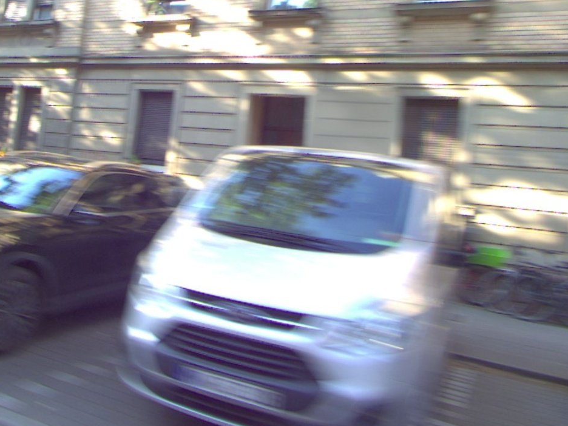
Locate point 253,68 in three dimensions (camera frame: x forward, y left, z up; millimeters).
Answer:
(12302, 650, 2873)

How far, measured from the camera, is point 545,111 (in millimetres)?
10483

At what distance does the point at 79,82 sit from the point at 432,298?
1217cm

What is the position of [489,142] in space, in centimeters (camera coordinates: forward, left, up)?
(1076, -341, 116)

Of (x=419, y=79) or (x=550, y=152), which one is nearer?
(x=550, y=152)

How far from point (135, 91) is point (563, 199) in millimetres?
8712

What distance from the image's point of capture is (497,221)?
10679mm

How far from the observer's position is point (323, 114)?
38.6ft

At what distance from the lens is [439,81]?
1107 centimetres

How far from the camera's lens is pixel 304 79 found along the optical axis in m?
11.9

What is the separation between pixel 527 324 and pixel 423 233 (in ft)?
21.0

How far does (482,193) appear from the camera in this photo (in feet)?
35.3

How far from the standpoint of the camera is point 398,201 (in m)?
5.01

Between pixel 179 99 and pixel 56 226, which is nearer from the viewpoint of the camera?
pixel 56 226

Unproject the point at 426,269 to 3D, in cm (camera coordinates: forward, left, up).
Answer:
(387, -86, -33)

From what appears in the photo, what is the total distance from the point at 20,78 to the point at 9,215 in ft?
36.6

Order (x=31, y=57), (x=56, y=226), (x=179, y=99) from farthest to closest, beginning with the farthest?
(x=31, y=57)
(x=179, y=99)
(x=56, y=226)

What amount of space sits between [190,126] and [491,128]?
587cm

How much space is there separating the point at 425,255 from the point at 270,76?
28.9 ft

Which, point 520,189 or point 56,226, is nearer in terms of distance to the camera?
point 56,226

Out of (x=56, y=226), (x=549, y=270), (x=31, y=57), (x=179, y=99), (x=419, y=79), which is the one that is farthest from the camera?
(x=31, y=57)

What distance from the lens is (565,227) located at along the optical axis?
10329 mm

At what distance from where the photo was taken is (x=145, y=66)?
43.4ft
